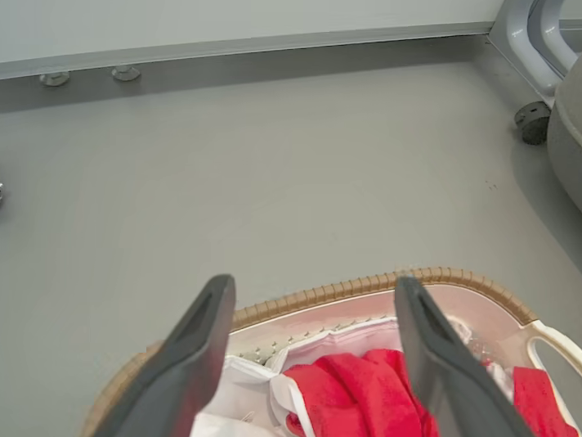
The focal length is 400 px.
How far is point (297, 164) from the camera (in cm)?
51.6
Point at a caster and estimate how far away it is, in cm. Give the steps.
Location: (534, 114)
Edges: (527, 143), (534, 101)
Size in pixels = √((534 - 527)² + (143 - 101)²) = 43 px
True size ≈ 5.9 cm
Distance from the camera = focal length · true size / size in pixels = 400 · 5.9 / 43 = 54.9 cm
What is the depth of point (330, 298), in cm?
26.6
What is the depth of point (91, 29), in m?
0.439
